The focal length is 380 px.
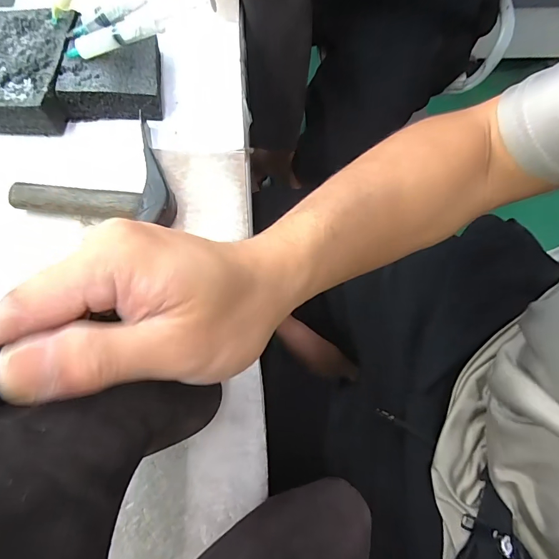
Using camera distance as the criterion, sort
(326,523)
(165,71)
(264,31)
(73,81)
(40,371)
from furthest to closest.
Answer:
(264,31) > (165,71) > (73,81) > (326,523) > (40,371)

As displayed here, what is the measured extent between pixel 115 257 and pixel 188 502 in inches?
7.33

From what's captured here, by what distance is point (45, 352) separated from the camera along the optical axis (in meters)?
0.131

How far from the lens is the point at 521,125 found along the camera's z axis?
26.8cm

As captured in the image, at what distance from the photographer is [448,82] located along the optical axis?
74.5 cm

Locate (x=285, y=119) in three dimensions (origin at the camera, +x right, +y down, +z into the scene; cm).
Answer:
(0.7, -25.1, 59.5)

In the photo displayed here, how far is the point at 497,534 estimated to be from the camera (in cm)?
29.8

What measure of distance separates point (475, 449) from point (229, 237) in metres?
0.286

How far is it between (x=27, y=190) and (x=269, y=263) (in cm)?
23.9

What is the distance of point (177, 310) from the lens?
152mm

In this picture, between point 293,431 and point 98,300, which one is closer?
point 98,300

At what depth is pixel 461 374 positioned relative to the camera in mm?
375

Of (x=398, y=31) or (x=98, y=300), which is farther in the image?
(x=398, y=31)

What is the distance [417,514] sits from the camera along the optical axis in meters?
0.350

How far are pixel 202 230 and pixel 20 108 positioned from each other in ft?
0.623

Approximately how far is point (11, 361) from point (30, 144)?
30.9 cm

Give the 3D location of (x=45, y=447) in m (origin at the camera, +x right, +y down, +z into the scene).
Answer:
(-0.080, 0.057, 0.128)

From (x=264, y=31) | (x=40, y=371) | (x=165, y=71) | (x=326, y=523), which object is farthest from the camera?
(x=264, y=31)

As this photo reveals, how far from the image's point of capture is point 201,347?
0.155 metres

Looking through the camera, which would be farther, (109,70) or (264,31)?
(264,31)

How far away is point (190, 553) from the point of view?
241 mm

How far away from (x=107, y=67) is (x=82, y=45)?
2.6 cm

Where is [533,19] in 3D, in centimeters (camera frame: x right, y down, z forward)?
(79.8, -82.3, 123.6)
